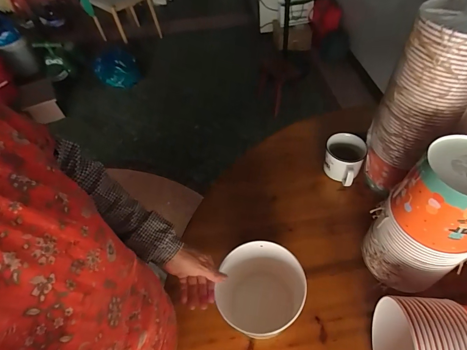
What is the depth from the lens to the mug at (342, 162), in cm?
81.8
